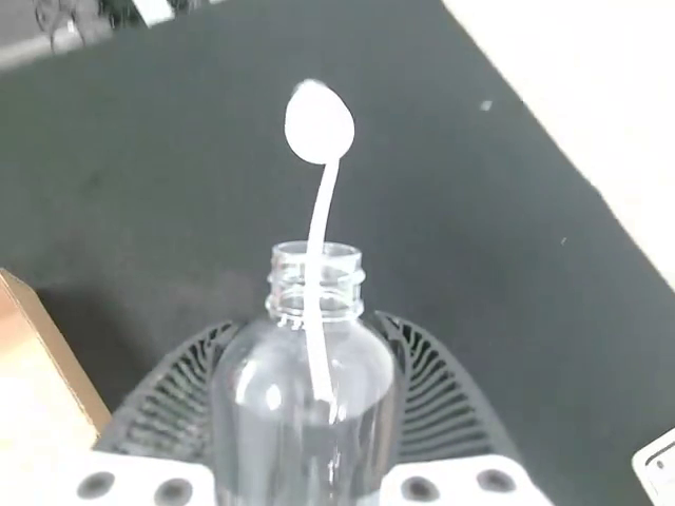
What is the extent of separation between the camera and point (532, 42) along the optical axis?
1.224 feet

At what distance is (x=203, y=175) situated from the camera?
0.328 m

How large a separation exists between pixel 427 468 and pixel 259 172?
27.9 centimetres

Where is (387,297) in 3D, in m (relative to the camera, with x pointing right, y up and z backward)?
(0.036, -0.033, -0.313)

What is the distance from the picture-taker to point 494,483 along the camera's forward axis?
3.01 inches

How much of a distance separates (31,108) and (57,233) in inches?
3.76

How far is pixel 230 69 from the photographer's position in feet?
1.175

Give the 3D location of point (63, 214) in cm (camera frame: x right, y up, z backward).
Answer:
(-17.6, 2.2, -31.5)

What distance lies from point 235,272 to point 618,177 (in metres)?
0.295

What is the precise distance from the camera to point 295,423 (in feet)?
0.319

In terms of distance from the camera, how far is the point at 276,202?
0.327 meters

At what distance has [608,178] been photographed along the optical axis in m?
0.371

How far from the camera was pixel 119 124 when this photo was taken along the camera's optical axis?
33.5cm

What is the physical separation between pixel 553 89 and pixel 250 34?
0.239 meters

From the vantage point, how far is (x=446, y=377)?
0.099m

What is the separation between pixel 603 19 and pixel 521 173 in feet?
0.370

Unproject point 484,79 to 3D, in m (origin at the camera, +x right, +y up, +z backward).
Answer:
(0.121, 0.133, -0.380)

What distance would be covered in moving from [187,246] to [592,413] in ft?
0.925
